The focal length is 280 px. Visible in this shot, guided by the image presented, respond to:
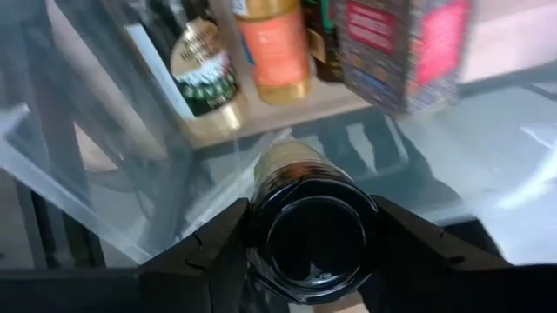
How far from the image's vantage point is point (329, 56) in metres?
0.192

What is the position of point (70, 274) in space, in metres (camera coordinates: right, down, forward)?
(-0.027, 0.015, 0.036)

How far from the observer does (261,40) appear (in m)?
0.190

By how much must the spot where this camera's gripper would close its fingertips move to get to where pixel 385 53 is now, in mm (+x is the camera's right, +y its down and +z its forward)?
(46, -76, 41)

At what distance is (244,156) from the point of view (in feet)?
1.032

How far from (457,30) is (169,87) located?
0.181m

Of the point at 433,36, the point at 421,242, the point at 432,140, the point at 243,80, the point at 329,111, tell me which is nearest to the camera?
the point at 421,242

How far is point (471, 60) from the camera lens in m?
0.271

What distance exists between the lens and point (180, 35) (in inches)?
7.08

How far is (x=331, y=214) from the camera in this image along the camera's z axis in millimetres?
85

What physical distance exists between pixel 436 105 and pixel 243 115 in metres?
0.147

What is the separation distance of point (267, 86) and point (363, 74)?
0.245ft

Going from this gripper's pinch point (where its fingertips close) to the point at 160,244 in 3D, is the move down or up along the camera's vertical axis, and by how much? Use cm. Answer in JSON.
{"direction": "down", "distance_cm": 4.1}

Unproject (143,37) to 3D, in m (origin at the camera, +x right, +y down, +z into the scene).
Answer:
(-0.088, -0.078, 0.178)

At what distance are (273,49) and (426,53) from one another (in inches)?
3.84

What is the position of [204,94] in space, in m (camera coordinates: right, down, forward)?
(-0.057, -0.048, 0.209)

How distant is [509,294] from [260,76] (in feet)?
0.646

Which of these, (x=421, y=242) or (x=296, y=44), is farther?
(x=296, y=44)

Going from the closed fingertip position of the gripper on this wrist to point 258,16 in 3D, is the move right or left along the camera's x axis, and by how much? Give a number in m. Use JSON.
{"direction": "left", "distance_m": 0.024}

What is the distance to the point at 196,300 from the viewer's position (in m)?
0.055

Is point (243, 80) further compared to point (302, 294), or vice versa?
point (243, 80)

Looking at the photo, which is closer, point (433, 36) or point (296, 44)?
point (433, 36)

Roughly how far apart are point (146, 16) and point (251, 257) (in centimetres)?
16.1

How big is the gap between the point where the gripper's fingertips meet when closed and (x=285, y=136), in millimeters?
208

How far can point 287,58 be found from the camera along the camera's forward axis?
0.656 ft

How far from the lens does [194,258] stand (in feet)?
0.204

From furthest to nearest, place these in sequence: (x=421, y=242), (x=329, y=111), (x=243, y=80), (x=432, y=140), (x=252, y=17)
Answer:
1. (x=432, y=140)
2. (x=329, y=111)
3. (x=243, y=80)
4. (x=252, y=17)
5. (x=421, y=242)
